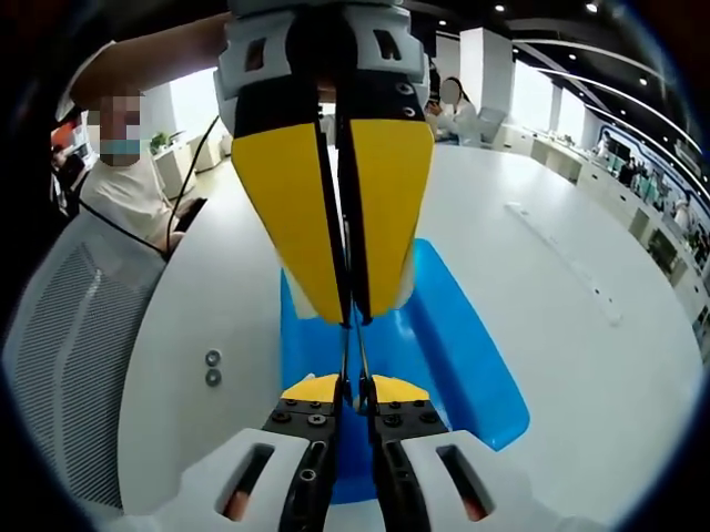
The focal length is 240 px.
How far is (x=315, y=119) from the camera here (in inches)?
1.83

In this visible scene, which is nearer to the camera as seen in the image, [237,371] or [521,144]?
[237,371]

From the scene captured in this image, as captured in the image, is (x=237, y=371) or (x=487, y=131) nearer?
(x=237, y=371)

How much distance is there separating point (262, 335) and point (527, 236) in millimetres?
373

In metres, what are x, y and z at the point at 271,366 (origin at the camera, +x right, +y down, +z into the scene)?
(-0.068, 0.075, 0.164)

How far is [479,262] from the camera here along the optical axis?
24.8cm

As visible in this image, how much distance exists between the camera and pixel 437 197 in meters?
0.368

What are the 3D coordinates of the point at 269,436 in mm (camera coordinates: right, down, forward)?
(-26, 49, 53)

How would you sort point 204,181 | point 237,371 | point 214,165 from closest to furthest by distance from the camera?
point 237,371 < point 204,181 < point 214,165

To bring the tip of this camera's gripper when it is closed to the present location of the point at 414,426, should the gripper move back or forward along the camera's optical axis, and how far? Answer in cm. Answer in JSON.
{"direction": "back", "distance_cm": 6.1}

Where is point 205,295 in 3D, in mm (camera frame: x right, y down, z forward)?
(-167, 27, 218)

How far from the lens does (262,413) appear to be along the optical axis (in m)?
0.135

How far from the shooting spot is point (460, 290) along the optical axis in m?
0.146

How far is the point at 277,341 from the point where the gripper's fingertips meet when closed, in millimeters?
90

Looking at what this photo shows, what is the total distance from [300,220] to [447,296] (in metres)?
0.139

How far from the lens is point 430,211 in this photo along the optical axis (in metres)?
0.334

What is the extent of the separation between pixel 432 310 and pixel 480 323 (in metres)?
0.059

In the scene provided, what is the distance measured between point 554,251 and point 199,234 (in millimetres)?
557

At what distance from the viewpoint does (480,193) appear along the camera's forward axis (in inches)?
15.44

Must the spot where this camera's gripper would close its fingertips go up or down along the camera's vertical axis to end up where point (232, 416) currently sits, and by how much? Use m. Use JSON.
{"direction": "down", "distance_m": 0.045}

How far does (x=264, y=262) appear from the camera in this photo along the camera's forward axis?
0.256 metres

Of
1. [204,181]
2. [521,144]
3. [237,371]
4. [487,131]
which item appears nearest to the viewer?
[237,371]

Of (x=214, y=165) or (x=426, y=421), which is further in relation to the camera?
(x=214, y=165)

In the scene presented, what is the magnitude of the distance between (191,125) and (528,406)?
4873mm

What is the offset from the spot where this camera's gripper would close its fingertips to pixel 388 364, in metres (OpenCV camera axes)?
(0.019, 0.007, 0.038)

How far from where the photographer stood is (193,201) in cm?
81.3

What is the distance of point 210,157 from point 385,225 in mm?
4189
